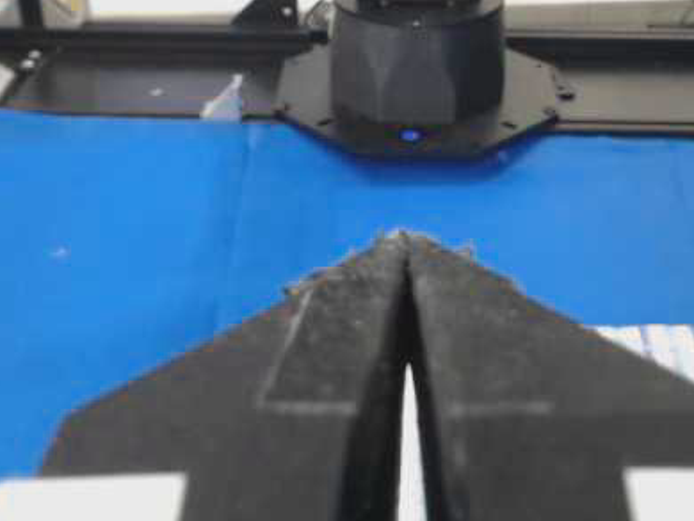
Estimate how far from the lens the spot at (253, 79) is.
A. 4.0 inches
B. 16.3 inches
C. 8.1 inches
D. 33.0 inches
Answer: D
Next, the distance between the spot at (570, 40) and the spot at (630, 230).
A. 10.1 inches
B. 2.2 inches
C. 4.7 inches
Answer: A
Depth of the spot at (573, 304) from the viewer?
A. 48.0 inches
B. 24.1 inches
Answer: B
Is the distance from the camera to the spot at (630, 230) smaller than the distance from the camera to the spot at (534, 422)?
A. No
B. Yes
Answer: A
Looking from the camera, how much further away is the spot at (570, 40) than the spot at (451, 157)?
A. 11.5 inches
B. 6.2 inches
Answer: B
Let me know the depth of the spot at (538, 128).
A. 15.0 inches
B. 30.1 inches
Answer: B
